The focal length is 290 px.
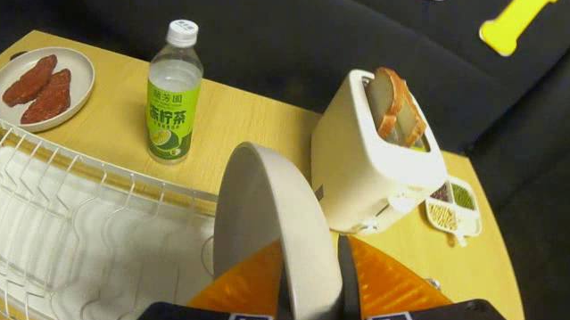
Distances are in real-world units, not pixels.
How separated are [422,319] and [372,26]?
551 millimetres

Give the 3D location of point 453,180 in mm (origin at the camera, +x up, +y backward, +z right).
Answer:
(-59, -531, 343)

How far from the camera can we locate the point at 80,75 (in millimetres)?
367

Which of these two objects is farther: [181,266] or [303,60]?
[303,60]

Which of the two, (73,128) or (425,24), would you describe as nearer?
(73,128)

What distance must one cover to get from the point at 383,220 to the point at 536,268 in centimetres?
81.7

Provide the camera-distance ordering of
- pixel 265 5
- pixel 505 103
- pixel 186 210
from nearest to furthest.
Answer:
pixel 186 210
pixel 265 5
pixel 505 103

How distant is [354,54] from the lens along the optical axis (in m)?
0.53

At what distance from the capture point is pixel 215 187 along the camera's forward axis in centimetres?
37.0

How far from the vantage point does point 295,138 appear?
1.561ft

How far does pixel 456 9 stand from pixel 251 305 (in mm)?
637

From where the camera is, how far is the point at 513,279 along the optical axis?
1.352ft

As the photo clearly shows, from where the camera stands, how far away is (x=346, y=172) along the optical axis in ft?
1.04

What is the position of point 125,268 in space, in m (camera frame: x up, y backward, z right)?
(-0.132, -0.247, -0.165)

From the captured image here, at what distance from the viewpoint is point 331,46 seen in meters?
0.52

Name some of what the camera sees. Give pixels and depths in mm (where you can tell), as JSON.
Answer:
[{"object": "toaster", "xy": [368, 166], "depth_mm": 286}, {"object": "dish rack", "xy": [47, 228]}, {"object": "bottle", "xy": [174, 94], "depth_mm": 268}, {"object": "desk", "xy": [243, 126], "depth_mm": 454}, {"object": "plate", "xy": [279, 228]}]

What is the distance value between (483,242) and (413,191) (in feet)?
1.10

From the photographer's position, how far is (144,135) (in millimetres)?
375
